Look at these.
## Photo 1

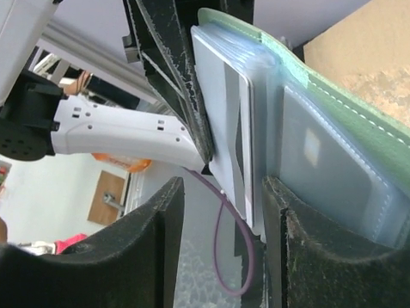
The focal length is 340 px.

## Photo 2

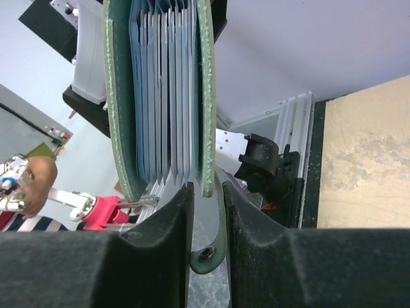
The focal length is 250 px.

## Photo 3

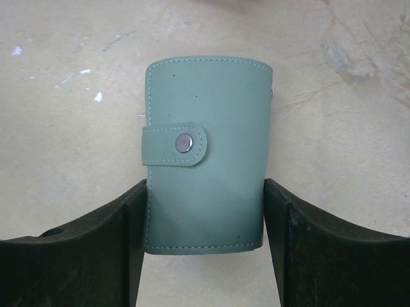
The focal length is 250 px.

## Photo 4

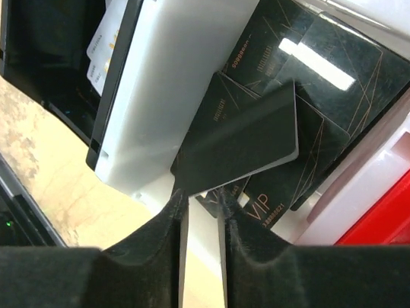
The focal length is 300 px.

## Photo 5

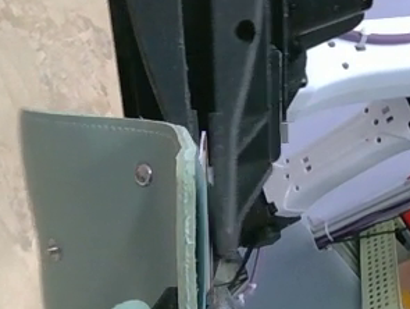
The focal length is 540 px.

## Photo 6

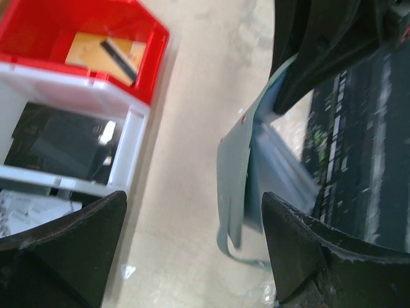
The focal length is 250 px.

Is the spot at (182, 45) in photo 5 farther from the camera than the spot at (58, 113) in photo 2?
No.
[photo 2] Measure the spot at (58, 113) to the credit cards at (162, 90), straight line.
109.2 in.
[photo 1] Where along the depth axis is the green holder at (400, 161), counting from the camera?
3.0 in.
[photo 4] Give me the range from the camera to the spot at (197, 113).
8.0 in.
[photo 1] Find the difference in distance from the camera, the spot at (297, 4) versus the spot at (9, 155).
7.1 in.
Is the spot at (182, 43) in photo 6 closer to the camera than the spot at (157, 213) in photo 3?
No.
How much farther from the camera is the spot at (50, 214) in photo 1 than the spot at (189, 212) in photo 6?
92.4 in.
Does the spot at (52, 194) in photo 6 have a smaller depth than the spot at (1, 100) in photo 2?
Yes.
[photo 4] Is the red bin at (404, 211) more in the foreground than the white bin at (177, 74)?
Yes.
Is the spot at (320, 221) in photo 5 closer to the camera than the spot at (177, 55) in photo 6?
No.
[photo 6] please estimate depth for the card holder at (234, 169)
6.9 in.
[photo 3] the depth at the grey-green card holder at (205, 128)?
4.9 in.
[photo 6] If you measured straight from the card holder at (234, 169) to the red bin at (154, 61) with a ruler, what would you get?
8.9 in.
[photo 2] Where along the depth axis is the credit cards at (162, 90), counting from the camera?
3.0 in.
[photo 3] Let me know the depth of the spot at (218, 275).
8.0 in.
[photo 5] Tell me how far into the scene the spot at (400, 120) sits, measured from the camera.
20.5 in.
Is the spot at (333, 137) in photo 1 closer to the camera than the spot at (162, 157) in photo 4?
Yes.
